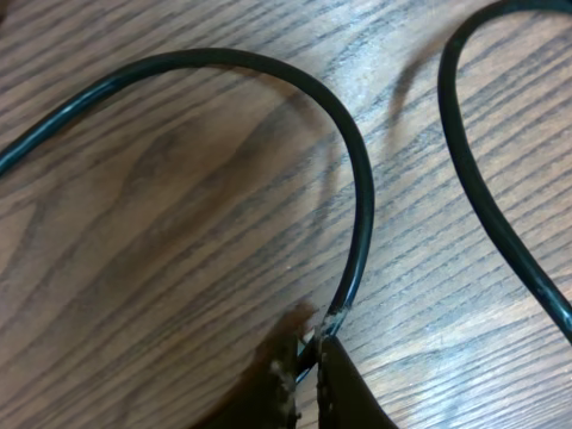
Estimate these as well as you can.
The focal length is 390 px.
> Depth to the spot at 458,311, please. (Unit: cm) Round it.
16 cm
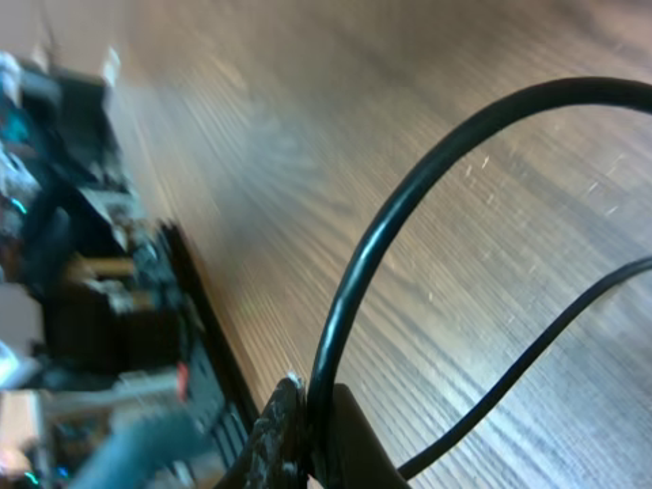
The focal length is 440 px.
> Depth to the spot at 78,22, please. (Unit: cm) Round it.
74 cm
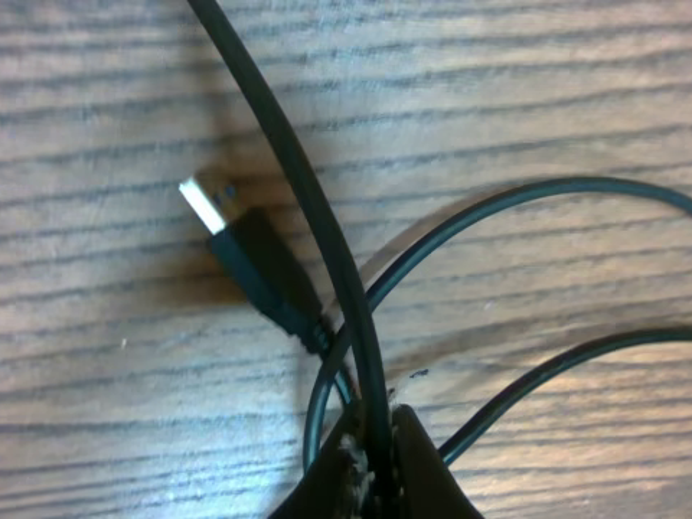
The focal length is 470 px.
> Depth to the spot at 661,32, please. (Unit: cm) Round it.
12 cm
